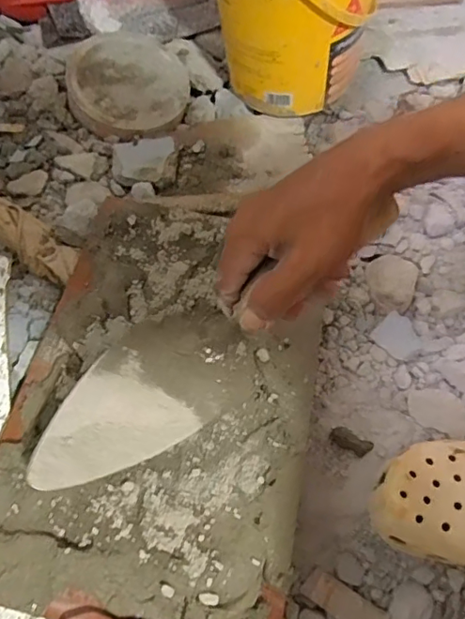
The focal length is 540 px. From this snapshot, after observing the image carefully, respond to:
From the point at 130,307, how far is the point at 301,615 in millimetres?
324

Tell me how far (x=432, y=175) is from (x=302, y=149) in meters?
0.394

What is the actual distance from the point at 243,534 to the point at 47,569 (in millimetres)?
144

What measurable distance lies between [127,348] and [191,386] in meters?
0.056

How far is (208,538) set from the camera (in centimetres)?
39.5

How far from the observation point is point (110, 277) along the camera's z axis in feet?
1.713

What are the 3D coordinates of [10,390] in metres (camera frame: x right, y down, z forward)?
(-0.201, 0.074, 0.476)

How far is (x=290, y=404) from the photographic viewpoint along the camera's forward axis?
46.7 cm

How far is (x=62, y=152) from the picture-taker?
2.130 ft

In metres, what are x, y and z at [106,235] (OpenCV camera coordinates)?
(-0.131, -0.075, 0.553)

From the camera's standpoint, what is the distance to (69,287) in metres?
0.525

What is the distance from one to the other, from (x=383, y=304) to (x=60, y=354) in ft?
1.139

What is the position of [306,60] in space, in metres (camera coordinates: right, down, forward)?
(0.082, -0.280, 0.621)

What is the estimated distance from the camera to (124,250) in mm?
538

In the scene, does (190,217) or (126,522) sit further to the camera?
(190,217)

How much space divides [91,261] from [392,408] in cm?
34.2

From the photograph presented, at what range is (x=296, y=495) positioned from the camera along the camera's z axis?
43.4 centimetres

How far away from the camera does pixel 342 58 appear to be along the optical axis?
0.648 meters

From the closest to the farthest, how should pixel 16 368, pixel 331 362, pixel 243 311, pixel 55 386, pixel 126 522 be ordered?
1. pixel 243 311
2. pixel 126 522
3. pixel 55 386
4. pixel 16 368
5. pixel 331 362

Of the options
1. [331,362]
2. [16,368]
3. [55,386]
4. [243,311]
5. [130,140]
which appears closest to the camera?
[243,311]

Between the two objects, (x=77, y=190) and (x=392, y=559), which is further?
(x=77, y=190)

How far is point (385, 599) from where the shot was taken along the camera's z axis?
49.5cm

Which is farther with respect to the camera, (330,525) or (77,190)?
(77,190)
